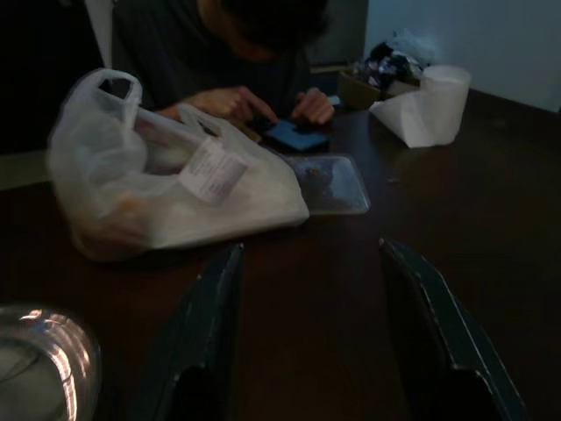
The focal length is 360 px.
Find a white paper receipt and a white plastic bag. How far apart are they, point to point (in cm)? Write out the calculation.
White paper receipt: at (213, 170), depth ≈ 35.5 cm
White plastic bag: at (117, 155), depth ≈ 38.4 cm
Difference across the image ≈ 11.0 cm
Depth difference = 38.4 − 35.5 = 2.9 cm
Total distance = √(difference across the image² + depth difference²) = √(11.0² + 2.9²) = 11.4 cm
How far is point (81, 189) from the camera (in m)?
0.351
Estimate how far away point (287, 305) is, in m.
0.327
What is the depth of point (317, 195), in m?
0.483
